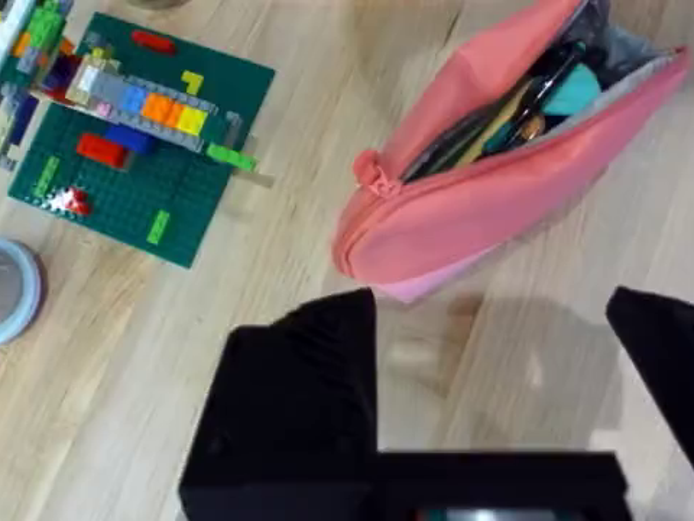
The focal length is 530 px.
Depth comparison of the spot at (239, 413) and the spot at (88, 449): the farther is the spot at (88, 449).
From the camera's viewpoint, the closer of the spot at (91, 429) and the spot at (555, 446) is the spot at (555, 446).
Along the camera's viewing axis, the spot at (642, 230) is 33.6 cm out.
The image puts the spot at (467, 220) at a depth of 28.7 cm.
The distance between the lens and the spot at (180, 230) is 38.6 cm.
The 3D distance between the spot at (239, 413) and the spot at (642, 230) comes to 31.7 cm.
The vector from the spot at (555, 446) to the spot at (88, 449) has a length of 31.4 cm.
